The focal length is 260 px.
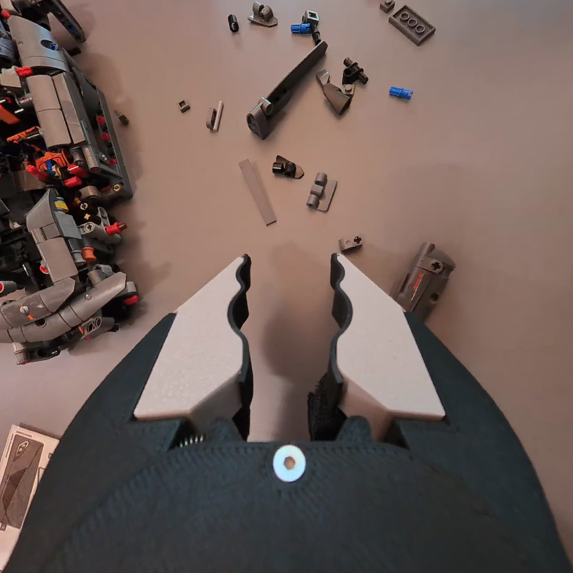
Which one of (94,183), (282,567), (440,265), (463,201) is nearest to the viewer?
(282,567)

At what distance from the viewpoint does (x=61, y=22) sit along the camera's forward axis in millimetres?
214

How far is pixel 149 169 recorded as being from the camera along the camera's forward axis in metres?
0.204

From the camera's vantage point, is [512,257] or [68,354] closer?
[512,257]

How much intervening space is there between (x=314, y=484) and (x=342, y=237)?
0.497 feet

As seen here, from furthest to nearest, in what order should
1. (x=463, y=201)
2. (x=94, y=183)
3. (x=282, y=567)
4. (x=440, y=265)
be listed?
(x=94, y=183) > (x=463, y=201) > (x=440, y=265) > (x=282, y=567)

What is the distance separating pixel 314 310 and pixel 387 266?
0.184 ft

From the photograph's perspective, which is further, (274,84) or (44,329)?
(274,84)

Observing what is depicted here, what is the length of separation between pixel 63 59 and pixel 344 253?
23.7 cm

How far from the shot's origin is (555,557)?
0.041 m

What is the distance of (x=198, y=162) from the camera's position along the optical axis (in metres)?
0.199

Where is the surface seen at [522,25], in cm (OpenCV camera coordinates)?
(16.8, -18.6, 17.8)

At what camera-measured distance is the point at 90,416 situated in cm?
6.2

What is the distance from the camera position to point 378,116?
18.4cm

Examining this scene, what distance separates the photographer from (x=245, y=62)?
0.673 feet

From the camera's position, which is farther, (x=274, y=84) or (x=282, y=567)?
(x=274, y=84)

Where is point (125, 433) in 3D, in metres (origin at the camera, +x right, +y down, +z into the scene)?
(-0.035, 0.033, 0.059)

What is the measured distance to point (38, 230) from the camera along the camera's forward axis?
151 mm

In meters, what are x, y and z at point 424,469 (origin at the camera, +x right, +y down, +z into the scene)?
(0.026, 0.034, 0.048)

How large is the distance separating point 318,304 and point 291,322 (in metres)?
0.022

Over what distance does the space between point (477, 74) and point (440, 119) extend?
4.2 cm

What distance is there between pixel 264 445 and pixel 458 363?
58 mm

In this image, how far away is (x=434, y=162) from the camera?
0.175 m
